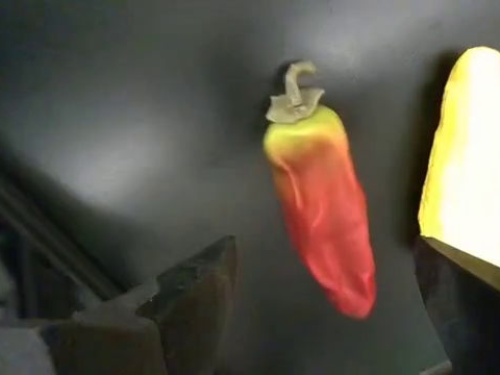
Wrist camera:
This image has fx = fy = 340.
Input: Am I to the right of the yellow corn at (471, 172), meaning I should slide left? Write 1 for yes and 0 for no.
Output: 0
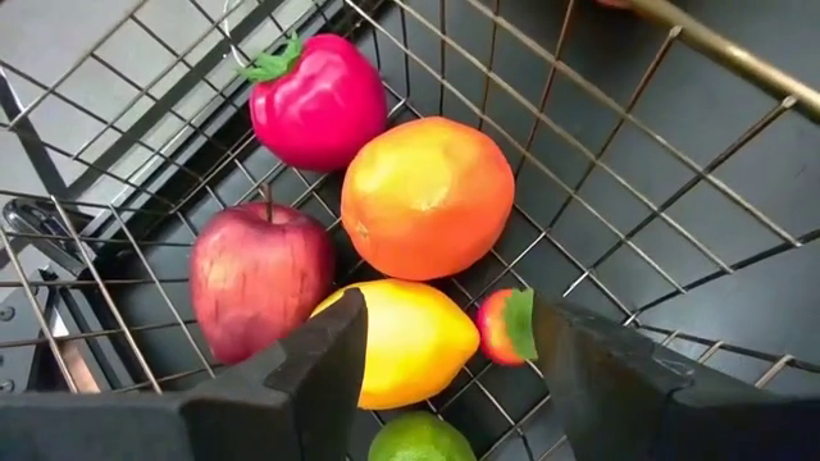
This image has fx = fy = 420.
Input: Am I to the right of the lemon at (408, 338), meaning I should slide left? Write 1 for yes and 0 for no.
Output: 1
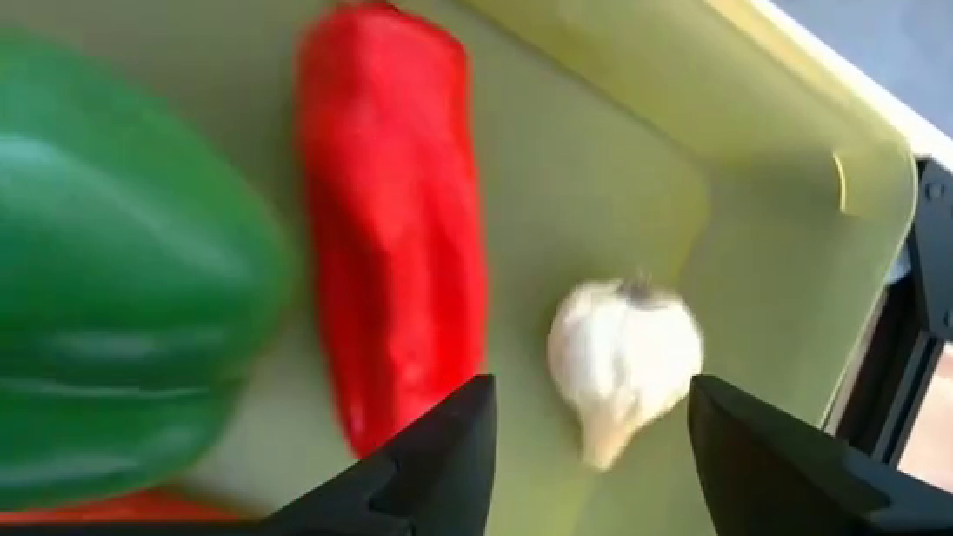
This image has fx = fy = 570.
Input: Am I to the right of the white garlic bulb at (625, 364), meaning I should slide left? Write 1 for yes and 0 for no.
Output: 0
